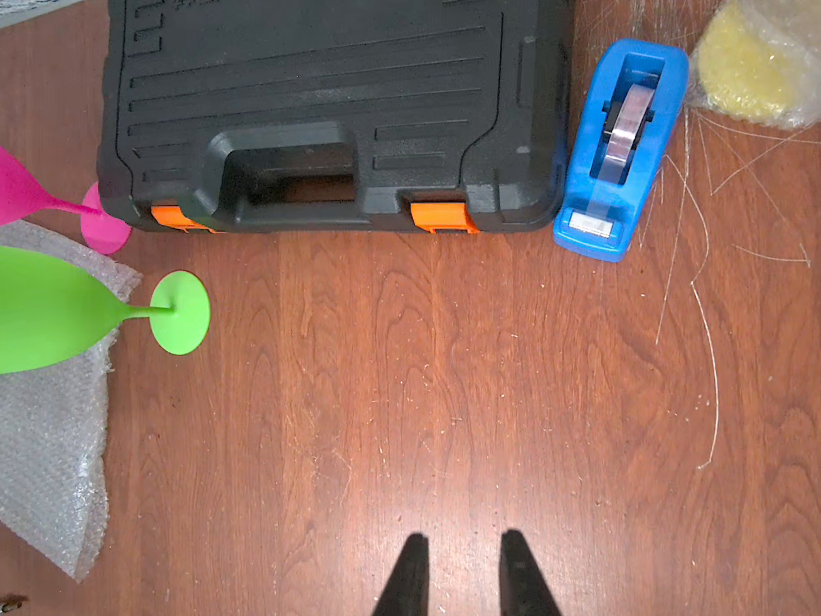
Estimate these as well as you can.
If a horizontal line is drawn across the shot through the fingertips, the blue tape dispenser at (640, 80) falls above it.
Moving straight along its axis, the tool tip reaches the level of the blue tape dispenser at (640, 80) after 23.1 cm.
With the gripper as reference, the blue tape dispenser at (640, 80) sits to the right.
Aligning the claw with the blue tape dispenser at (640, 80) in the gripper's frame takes 10.3 cm to the right and 9.5 cm up.
